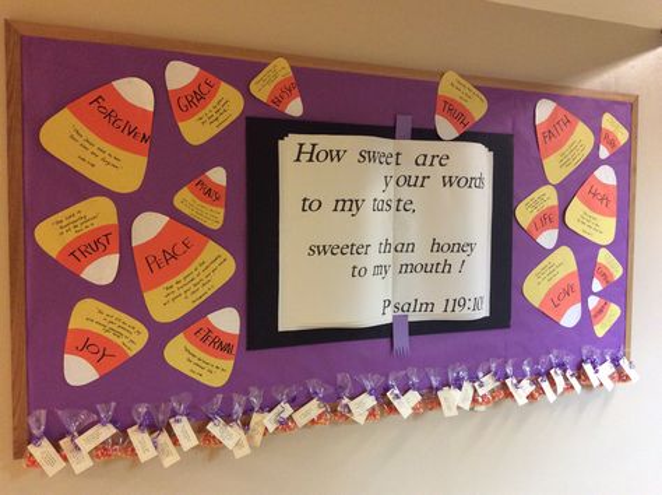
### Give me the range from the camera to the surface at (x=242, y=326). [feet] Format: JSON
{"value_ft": 10.2}

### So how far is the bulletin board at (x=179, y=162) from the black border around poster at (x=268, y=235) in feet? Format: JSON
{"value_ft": 1.3}

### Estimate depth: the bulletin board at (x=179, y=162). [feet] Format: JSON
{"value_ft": 9.8}

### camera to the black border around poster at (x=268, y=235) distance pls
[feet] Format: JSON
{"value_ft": 10.2}

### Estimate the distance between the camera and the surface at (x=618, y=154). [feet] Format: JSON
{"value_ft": 12.4}

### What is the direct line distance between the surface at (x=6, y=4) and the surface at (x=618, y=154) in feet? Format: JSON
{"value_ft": 8.0}

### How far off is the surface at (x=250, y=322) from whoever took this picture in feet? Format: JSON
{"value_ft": 10.2}

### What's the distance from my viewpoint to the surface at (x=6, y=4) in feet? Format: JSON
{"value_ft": 9.1}

